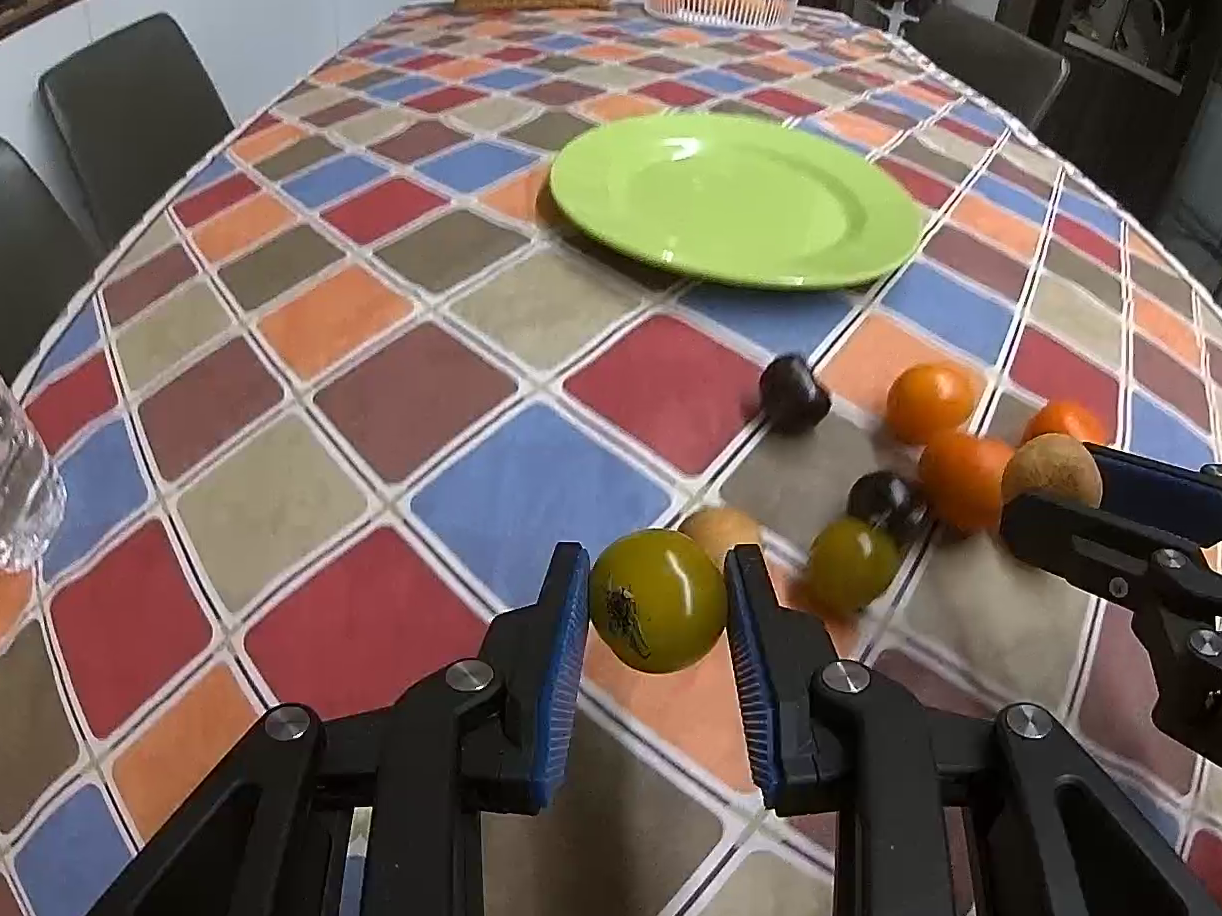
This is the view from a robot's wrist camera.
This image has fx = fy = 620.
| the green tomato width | 26 mm |
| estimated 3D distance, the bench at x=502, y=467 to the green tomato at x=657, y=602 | 118 mm |
